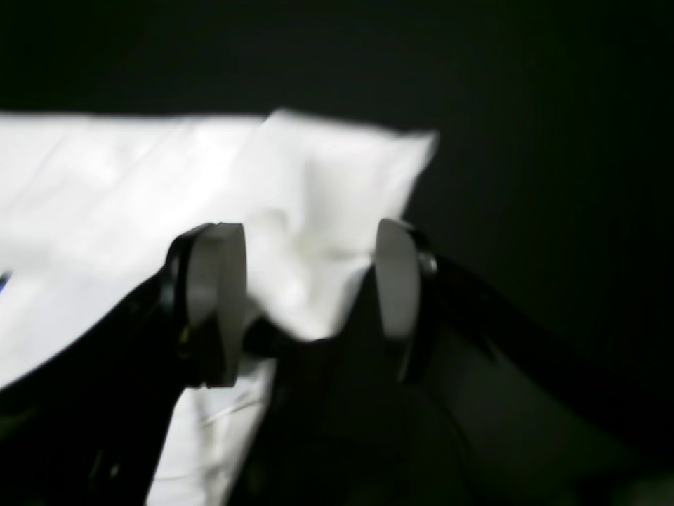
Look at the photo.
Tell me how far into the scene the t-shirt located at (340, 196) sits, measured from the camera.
9.6 inches
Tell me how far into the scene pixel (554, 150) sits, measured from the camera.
10.9 inches
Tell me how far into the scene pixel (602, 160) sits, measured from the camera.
11.3 inches
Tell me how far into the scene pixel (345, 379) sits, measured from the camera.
9.5 inches
